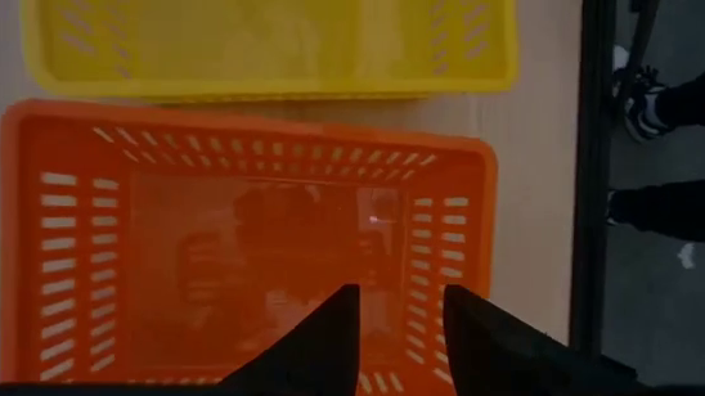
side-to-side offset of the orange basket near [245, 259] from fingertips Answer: 7 centimetres left
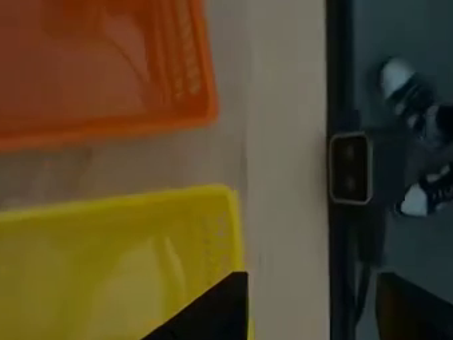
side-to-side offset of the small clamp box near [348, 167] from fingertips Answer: 3 centimetres right
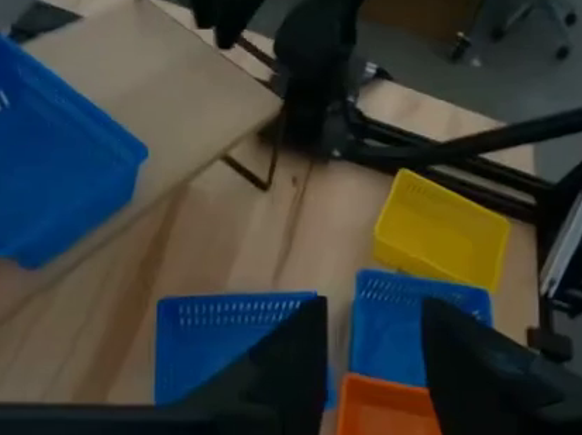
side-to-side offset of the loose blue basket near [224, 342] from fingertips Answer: 13 centimetres left
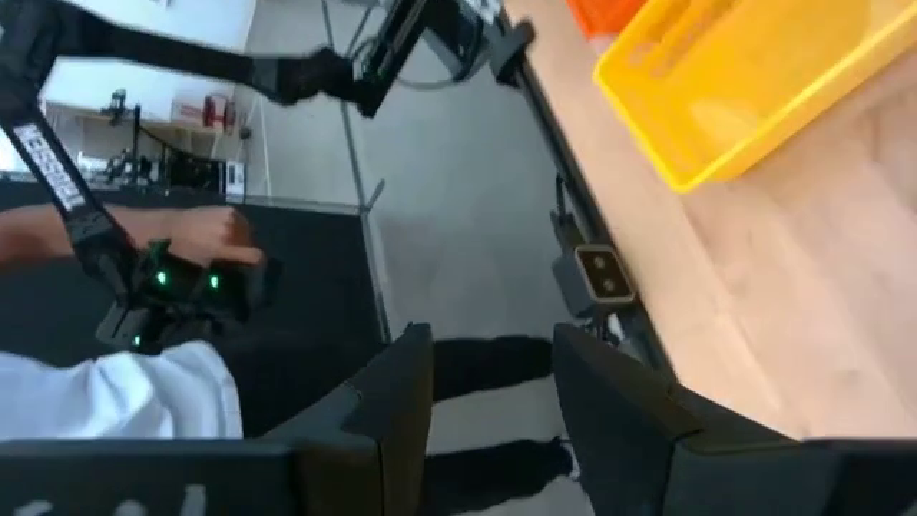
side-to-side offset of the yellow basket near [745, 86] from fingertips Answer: 17 centimetres right
